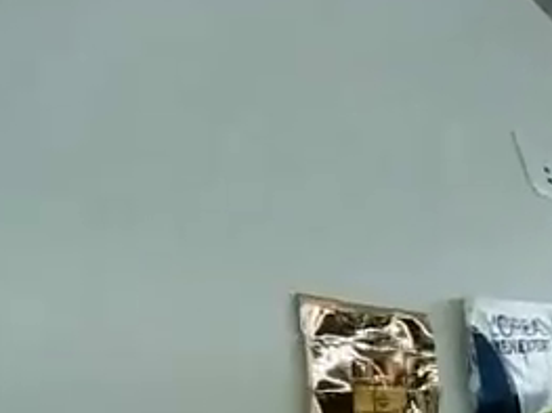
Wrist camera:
1. Which is nearer in depth, the surface at (234, 120) or the surface at (370, 13)?
the surface at (234, 120)
2. Need depth of the surface at (61, 290) from the camera. I need it in centimetres.
10.3 centimetres
3. Out of the surface at (404, 55) and the surface at (181, 219), which is closer in?
the surface at (181, 219)
4. how far between the surface at (370, 13) and the surface at (181, 219)
I need it in centimetres.
19.7 centimetres
